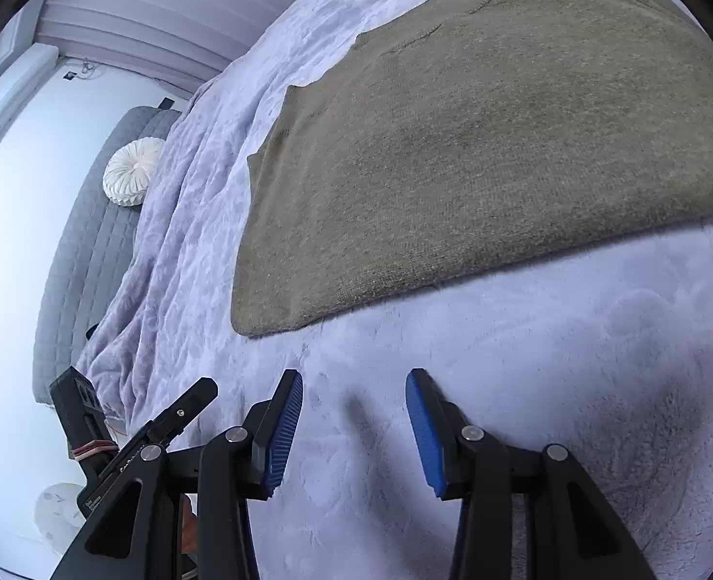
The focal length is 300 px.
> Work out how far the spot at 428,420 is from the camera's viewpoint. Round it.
3 inches
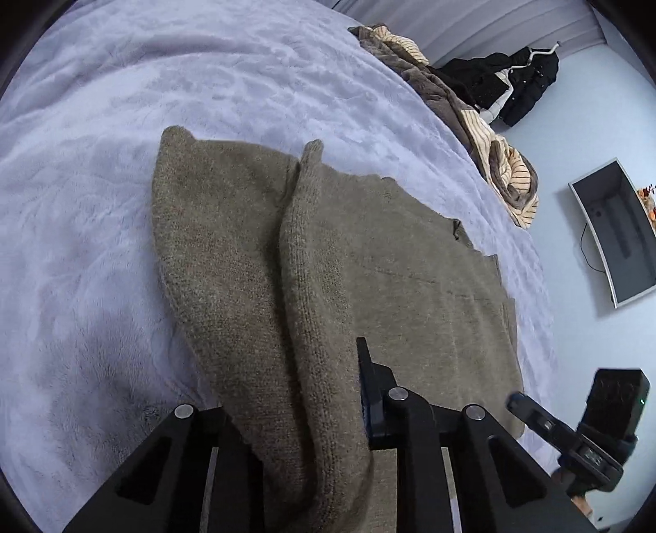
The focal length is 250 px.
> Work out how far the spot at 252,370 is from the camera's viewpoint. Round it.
3 inches
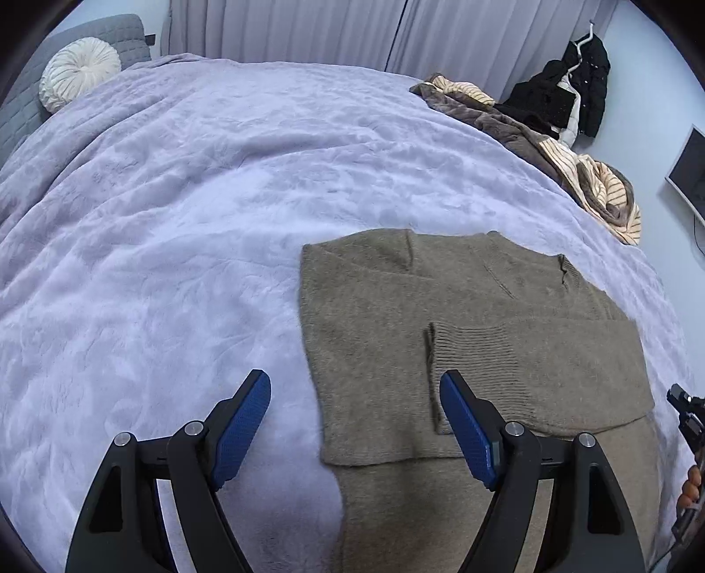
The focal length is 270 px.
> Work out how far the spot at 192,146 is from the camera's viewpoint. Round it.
12 inches
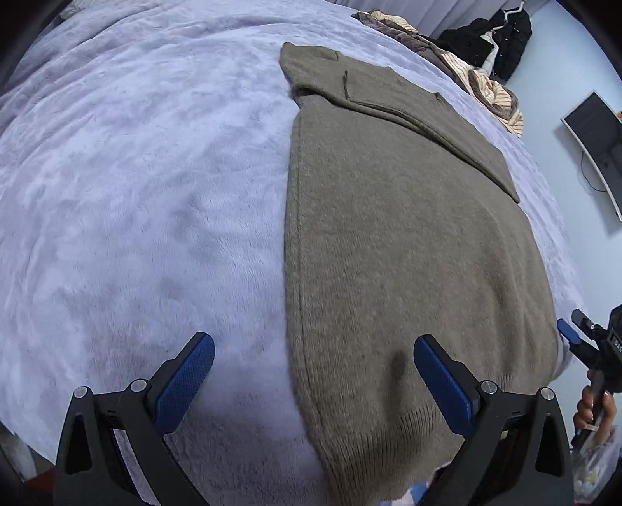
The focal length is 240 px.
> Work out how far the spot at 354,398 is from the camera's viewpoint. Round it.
4 inches
